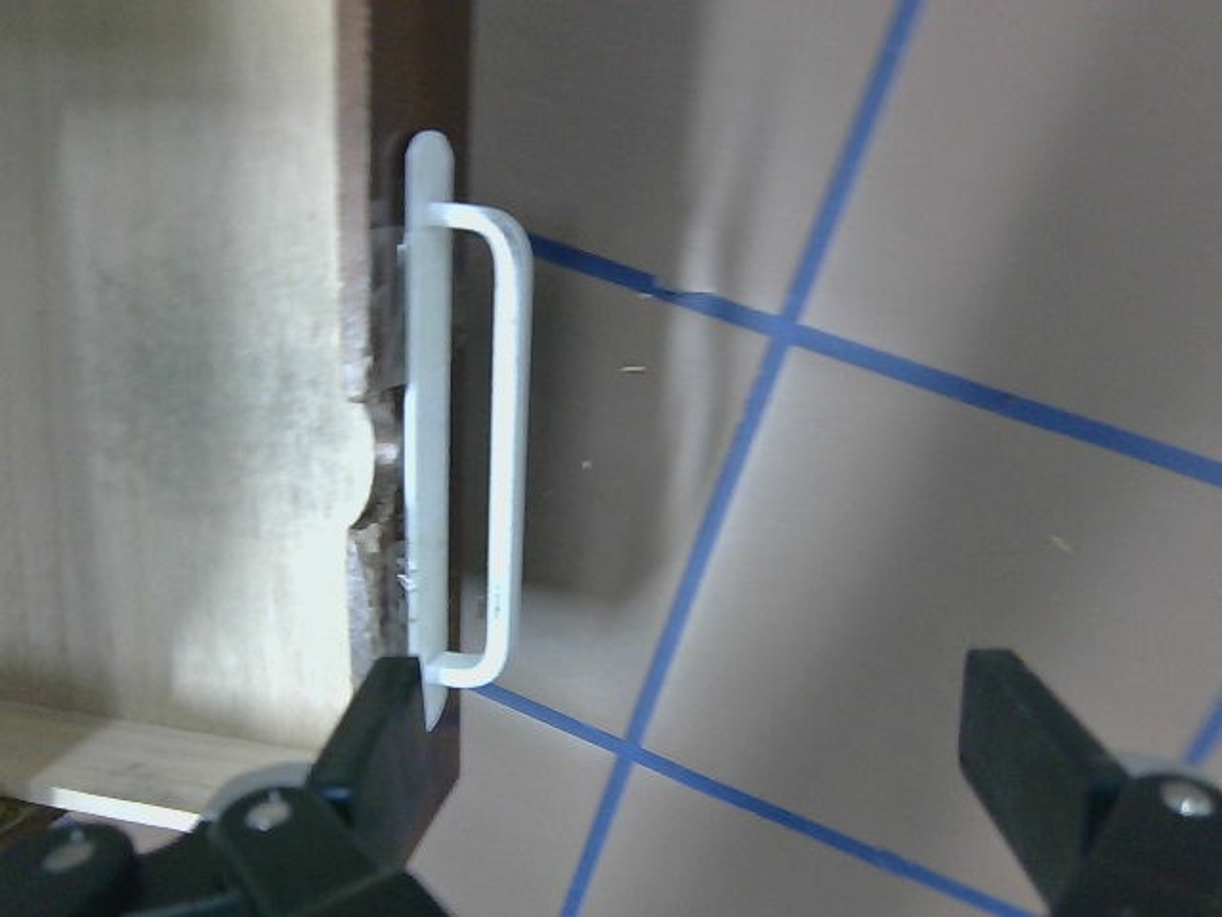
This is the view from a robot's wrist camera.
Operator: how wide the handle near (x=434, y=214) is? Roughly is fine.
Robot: ~4 cm
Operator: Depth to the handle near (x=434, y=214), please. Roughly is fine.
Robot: ~27 cm
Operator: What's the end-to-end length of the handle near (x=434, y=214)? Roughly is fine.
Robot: ~16 cm
